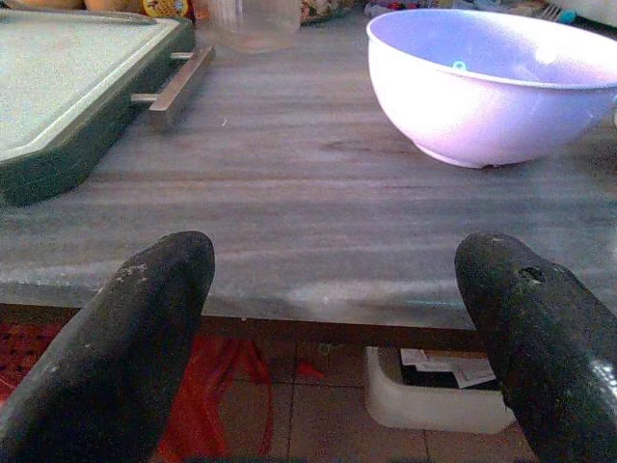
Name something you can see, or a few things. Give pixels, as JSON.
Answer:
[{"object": "clear cup", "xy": [254, 18]}]

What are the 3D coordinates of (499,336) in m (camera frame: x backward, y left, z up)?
(-0.079, -0.038, -0.021)

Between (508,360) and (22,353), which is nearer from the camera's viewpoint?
(508,360)

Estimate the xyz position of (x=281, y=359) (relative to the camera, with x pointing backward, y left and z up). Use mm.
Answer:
(-867, 69, -281)

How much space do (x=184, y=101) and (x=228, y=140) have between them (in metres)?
0.053

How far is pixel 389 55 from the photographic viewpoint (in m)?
0.187

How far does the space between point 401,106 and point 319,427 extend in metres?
0.739

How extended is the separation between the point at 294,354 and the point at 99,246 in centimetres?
75.3

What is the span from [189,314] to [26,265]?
122 mm

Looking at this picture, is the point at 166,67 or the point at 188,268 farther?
the point at 166,67

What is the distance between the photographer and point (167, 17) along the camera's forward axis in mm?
387

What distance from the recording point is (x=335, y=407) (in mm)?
807

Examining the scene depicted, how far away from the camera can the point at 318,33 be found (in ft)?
1.415

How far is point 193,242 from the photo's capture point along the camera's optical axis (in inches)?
3.63

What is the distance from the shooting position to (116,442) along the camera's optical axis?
6.0 centimetres

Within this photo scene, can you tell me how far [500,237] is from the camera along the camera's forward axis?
0.093 m

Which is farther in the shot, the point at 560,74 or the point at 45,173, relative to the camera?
the point at 560,74

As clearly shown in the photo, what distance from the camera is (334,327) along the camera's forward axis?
163mm
